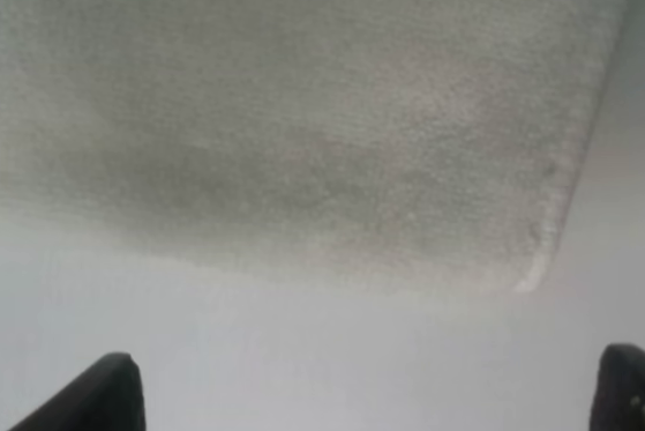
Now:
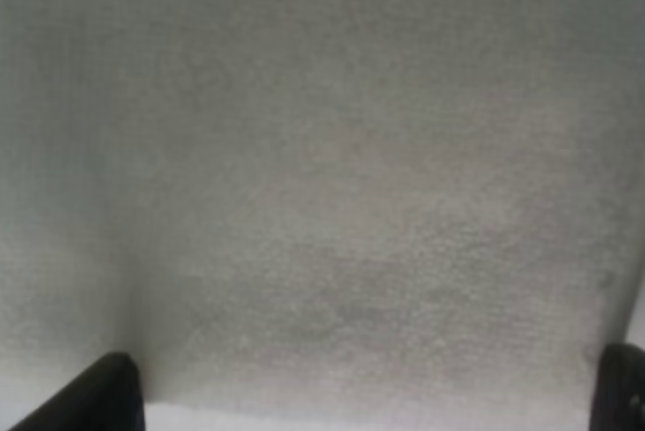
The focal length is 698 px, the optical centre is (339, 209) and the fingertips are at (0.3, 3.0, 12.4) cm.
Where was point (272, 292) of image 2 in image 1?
[269, 167]
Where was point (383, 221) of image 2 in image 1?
[367, 111]
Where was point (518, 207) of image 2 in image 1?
[481, 106]
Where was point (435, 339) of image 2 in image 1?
[406, 214]
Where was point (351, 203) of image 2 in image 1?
[340, 94]
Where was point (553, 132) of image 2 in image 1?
[511, 43]
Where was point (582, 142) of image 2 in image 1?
[534, 53]
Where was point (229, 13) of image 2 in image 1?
out of view
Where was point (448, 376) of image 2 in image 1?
[416, 244]
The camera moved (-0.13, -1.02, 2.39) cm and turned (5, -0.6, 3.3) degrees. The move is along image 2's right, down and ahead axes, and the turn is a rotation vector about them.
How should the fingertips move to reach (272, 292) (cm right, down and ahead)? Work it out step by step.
In image 1: (269, 167)
Lens distortion: small
With the camera's turn undone = (269, 167) rotated by (-5, 0.6, -3.3) degrees = (276, 232)
Parallax in y = 232 − 292 = -60 px
Pixels from centre = 232 − 209 = 23 px
Depth = (focal length × move down − pixels from centre × move ahead) / parallax = (698 × (-1.02) − 23 × 2.39) / (-60) = (-711.96 − 54.97) / (-60) = -766.93 / (-60) = 12.8 cm
Right of the camera = (x − centre x) × depth / focal length = (272 − 339) × 12.8 / 698 = -1.2 cm
Down from the camera = (y − centre y) × depth / focal length = (292 − 209) × 12.8 / 698 = 1.5 cm
From the fingertips = (right, down, depth) − fingertips = (-1.2, 1.5, 12.8) − (0.3, 3.0, 12.4) = (-1.5, -1.5, 0.4) cm
Would the fingertips close on that exact spot? maybe
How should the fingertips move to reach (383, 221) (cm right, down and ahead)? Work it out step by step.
In image 1: (367, 111)
Lens distortion: small
With the camera's turn undone = (367, 111) rotated by (-5, 0.6, -3.3) degrees = (370, 171)
Parallax in y = 171 − 221 = -50 px
Pixels from centre = 171 − 209 = -38 px
Depth = (focal length × move down − pixels from centre × move ahead) / parallax = (698 × (-1.02) − (-38) × 2.39) / (-50) = (-711.96 − (-90.82)) / (-50) = -621.14 / (-50) = 12.4 cm
Right of the camera = (x − centre x) × depth / focal length = (383 − 339) × 12.4 / 698 = 0.8 cm
Down from the camera = (y − centre y) × depth / focal length = (221 − 209) × 12.4 / 698 = 0.2 cm
From the fingertips = (right, down, depth) − fingertips = (0.8, 0.2, 12.4) − (0.3, 3.0, 12.4) = (0.5, -2.8, 0.0) cm
Would the fingertips close on that exact spot? no
